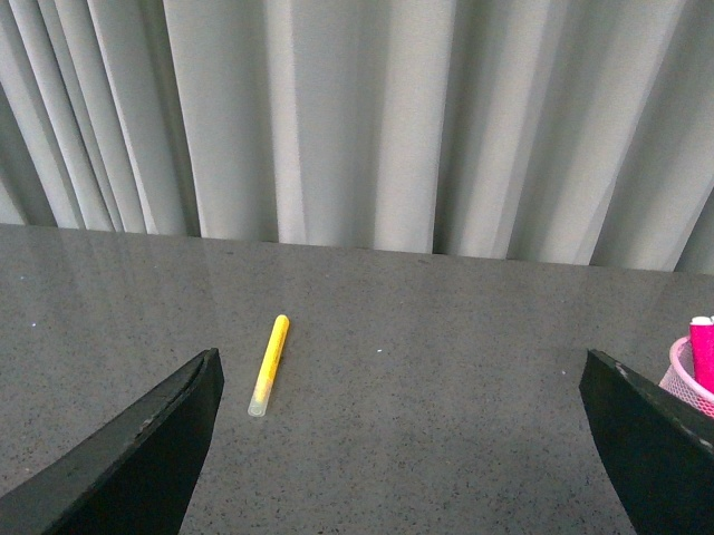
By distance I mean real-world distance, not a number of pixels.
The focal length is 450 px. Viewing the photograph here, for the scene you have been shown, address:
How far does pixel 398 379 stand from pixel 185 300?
28.4cm

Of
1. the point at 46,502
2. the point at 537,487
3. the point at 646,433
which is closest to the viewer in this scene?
the point at 46,502

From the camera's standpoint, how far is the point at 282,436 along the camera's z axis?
1.259 feet

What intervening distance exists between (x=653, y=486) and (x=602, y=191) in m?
0.61

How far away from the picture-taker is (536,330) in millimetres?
529

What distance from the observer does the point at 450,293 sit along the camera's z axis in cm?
58.8

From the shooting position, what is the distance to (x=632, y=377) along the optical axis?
0.09m

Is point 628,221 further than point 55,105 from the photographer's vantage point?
Yes

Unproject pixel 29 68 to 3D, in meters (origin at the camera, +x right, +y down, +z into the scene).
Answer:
(-0.419, -0.264, 0.565)

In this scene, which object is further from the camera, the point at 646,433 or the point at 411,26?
the point at 411,26

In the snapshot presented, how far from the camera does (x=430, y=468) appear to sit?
1.193ft

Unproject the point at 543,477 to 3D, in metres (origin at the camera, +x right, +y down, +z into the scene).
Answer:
(0.152, 0.166, 0.360)

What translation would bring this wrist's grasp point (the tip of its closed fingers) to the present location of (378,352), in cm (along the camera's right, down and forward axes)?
(1.5, 6.3, 37.9)

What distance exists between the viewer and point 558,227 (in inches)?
25.71

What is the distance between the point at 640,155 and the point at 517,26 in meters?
0.27

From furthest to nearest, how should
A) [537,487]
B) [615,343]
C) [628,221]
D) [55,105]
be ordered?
1. [628,221]
2. [55,105]
3. [615,343]
4. [537,487]

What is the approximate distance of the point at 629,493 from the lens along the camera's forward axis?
0.09 m

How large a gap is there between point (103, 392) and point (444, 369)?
33.5 cm

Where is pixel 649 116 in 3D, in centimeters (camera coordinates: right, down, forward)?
(38.3, -20.6, 57.7)

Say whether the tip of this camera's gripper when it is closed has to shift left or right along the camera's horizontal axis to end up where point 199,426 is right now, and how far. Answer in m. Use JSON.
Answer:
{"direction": "left", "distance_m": 0.040}

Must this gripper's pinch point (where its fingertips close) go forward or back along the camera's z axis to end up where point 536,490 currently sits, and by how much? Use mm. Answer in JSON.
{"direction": "forward", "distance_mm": 248}

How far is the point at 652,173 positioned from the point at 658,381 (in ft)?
1.03

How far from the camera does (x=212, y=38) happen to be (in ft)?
1.76

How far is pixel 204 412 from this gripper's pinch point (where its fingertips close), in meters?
0.04

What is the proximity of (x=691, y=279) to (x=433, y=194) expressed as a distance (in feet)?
1.32

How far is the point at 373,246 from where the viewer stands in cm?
70.4

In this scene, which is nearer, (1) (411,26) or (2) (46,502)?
(2) (46,502)
